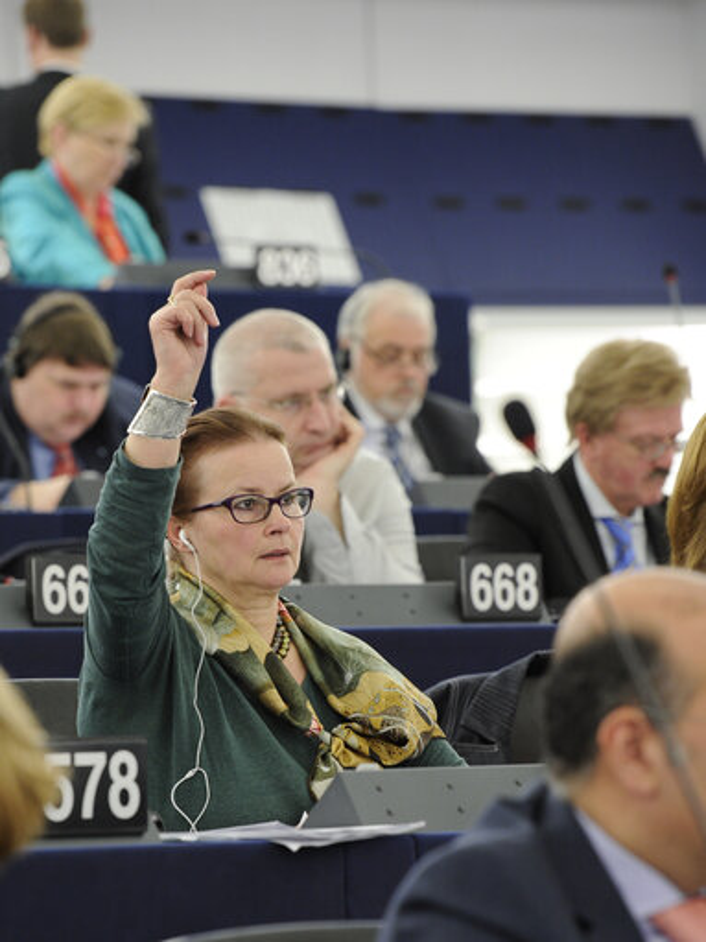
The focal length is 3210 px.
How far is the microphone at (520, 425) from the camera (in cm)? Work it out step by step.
Opposite edges: (509, 400), (537, 459)
Actual size parallel to the image plane ≈ 13.4 cm
Size in pixels = √((537 - 509)² + (459 - 400)²) = 65 px
Depth = focal length × actual size / size in pixels = 3210 × 13.4 / 65 = 661.8 cm
